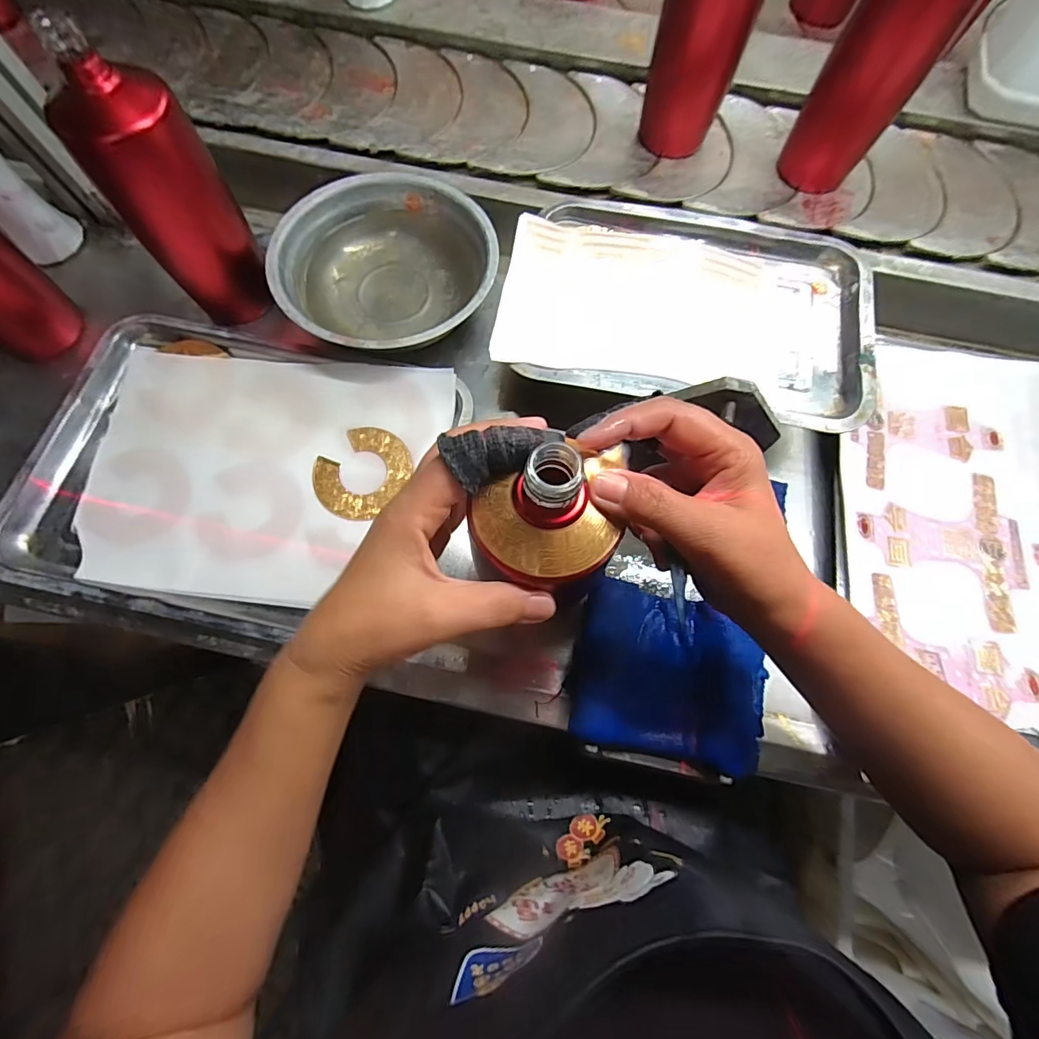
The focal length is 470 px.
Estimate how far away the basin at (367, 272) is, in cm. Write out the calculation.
Endpoints: (264, 262), (499, 262)
Physical size ≈ 21.9 cm
Size in the image = 499 - 264 = 235 px
Distance = focal length · physical size / size in the image = 470 · 21.9 / 235 = 43.8 cm
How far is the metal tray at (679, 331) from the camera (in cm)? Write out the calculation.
Endpoints: (506, 275), (875, 343)
Physical size ≈ 34.0 cm
Size in the image = √((875 - 506)² + (343 - 275)²) = 375 px
Distance = focal length · physical size / size in the image = 470 · 34.0 / 375 = 42.6 cm
